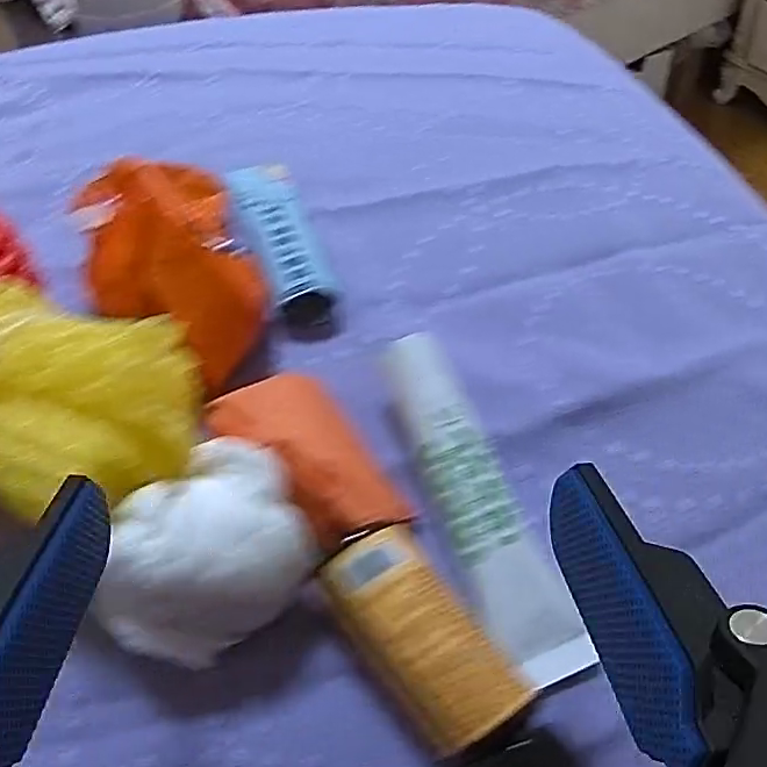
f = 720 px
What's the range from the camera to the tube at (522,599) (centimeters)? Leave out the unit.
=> 14.6
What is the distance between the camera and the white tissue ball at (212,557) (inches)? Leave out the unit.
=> 5.1
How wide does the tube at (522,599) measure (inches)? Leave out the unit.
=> 0.7
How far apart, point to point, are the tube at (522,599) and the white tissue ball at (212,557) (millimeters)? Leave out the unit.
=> 70
